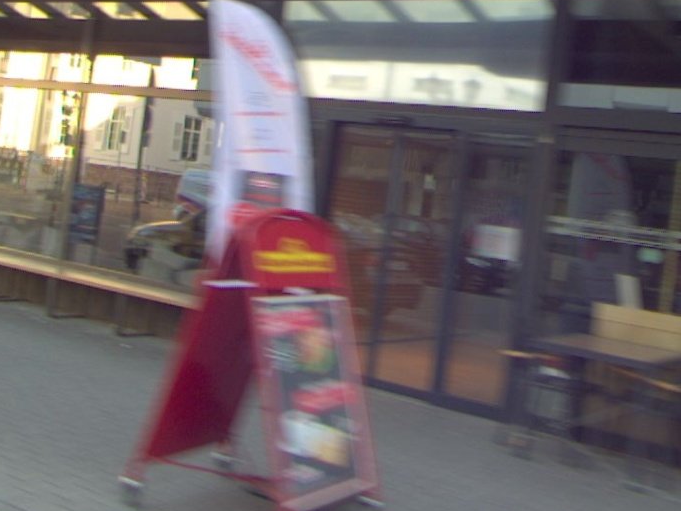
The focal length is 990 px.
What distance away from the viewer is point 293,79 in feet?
17.2

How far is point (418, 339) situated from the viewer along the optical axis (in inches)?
434

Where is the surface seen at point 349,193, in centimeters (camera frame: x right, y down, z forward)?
(10, -59, 969)

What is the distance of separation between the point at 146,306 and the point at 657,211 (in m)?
4.91

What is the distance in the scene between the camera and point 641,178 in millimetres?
8545

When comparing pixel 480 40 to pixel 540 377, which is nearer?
pixel 540 377

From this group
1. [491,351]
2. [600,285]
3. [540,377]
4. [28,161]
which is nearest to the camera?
[540,377]

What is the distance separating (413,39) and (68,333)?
13.1 ft

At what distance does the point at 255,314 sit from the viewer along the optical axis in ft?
15.7

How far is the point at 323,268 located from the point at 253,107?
3.56ft

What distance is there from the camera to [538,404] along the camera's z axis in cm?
672

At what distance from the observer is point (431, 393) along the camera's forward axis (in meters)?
7.93

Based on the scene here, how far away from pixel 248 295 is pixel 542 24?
331 centimetres

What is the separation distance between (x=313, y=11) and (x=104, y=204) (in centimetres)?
626

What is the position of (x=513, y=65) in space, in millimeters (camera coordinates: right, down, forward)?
(1284, -1349, 7176)

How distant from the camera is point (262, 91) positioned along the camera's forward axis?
5385 millimetres

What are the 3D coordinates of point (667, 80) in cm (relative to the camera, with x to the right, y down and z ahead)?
(298, -153, 874)

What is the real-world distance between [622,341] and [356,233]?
366cm

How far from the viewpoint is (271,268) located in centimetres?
443

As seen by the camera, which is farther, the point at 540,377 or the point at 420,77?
the point at 420,77

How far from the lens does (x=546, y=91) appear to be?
23.1 ft

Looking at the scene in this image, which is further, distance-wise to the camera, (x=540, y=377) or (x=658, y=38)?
(x=658, y=38)

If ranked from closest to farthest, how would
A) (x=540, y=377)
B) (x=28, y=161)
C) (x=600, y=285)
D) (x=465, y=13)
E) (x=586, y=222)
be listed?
1. (x=540, y=377)
2. (x=586, y=222)
3. (x=465, y=13)
4. (x=600, y=285)
5. (x=28, y=161)
